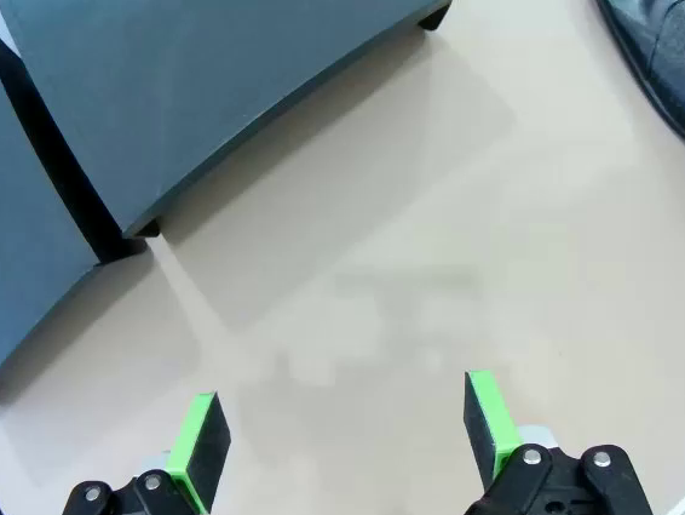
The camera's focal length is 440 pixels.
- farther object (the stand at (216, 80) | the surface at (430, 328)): the surface at (430, 328)
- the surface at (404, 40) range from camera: 0.261 m
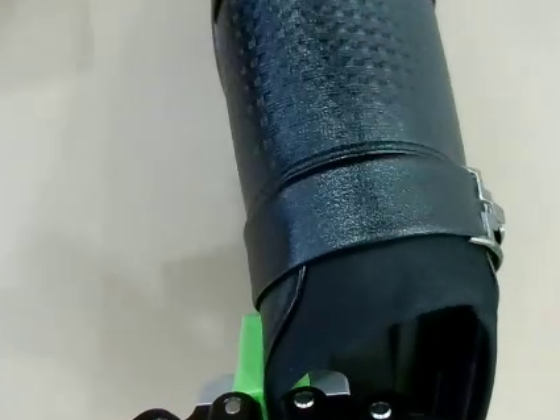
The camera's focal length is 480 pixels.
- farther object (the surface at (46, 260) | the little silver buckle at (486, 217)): the surface at (46, 260)
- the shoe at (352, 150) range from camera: 0.115 m
